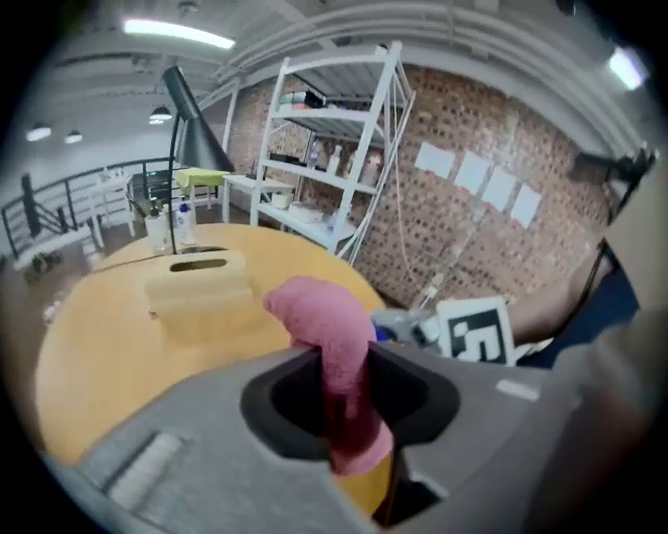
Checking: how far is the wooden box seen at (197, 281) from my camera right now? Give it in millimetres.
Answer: 257
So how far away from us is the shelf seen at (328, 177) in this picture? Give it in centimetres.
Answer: 92.9
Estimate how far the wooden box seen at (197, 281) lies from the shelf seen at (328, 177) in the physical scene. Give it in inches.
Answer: 36.3
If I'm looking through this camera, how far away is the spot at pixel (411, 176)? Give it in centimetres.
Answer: 118.6
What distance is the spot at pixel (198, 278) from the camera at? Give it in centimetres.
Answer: 25.8
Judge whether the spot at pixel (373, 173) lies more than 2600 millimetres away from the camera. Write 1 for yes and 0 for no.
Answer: 0
